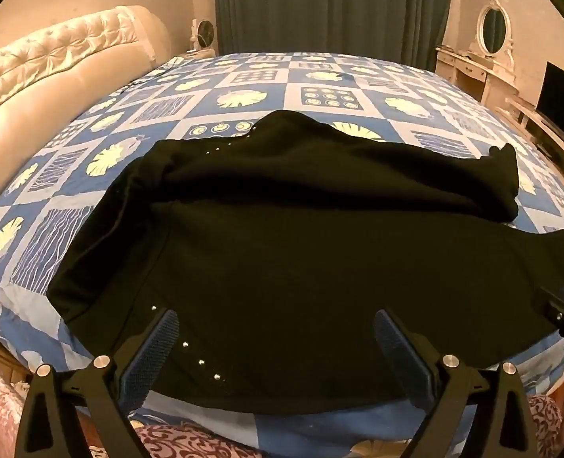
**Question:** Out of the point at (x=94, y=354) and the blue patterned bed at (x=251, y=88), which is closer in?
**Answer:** point at (x=94, y=354)

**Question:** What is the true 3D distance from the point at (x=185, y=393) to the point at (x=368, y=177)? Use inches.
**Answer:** 11.6

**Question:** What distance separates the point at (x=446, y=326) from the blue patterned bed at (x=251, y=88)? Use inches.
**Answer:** 26.2

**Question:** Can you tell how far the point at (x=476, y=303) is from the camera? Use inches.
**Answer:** 7.3

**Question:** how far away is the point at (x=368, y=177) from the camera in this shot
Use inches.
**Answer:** 10.9

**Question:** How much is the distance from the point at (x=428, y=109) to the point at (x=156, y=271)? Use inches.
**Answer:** 28.1

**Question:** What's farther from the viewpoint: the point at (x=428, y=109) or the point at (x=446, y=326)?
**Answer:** point at (x=428, y=109)

